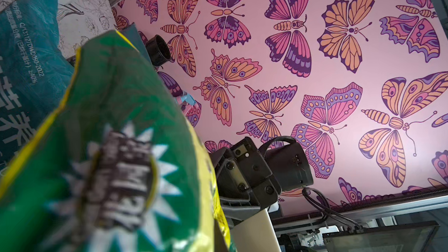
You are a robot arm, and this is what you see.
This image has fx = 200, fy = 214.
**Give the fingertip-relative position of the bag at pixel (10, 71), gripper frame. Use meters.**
left 0.180 m, up 0.040 m, forward 0.120 m

